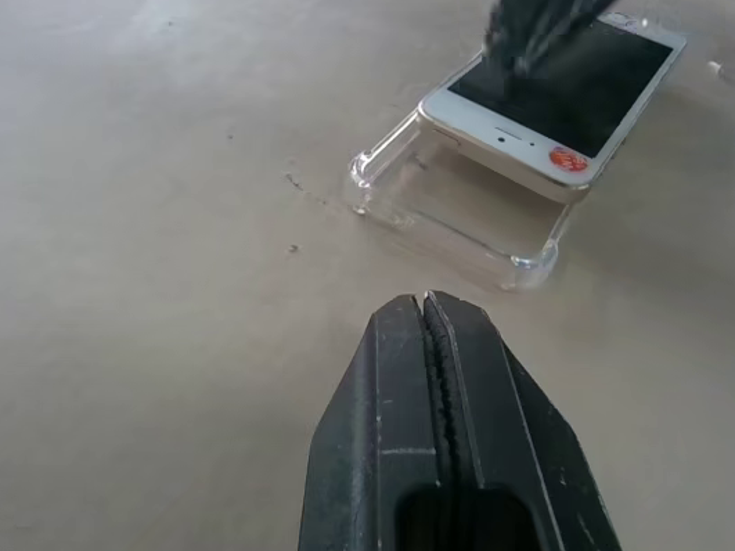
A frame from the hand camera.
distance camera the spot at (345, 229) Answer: Somewhere near 15.0cm.
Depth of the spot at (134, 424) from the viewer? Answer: Its depth is about 11.0cm.
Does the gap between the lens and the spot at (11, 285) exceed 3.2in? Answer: yes
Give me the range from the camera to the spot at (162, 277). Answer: Close to 13.3cm.
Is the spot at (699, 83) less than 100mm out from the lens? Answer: no
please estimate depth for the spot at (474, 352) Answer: 7.4cm.
